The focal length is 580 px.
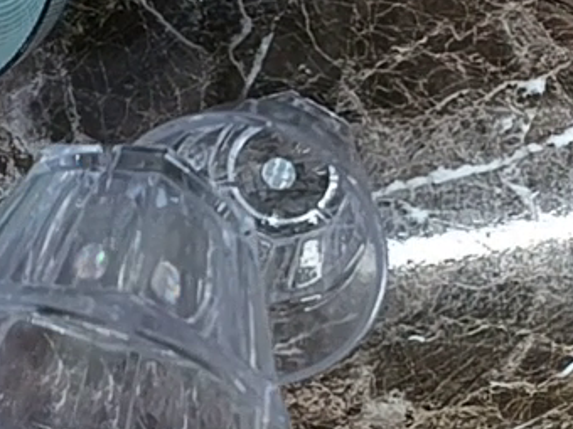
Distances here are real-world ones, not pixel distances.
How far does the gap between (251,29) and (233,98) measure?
2.9 cm

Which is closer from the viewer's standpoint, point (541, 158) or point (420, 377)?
point (541, 158)

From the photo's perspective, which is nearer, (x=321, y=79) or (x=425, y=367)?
(x=321, y=79)

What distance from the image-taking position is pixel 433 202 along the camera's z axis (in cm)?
23.3

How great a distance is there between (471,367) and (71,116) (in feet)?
0.714

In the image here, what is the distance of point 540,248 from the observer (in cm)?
23.3

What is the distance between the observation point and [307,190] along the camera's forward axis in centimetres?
22.7

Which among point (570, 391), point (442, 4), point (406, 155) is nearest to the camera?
point (442, 4)

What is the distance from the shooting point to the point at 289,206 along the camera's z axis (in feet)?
0.728

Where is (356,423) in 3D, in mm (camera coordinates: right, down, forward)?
(35, 106, 281)

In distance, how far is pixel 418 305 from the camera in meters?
0.251

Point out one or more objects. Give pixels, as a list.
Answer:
- tumbler (90, 325)

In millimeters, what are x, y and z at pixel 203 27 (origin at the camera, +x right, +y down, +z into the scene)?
(-33, -74, 221)

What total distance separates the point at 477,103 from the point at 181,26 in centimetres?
12.3

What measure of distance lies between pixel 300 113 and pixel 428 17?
63mm

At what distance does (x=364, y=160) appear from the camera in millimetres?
231

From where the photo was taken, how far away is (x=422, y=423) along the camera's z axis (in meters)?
0.275

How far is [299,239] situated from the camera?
8.87 inches
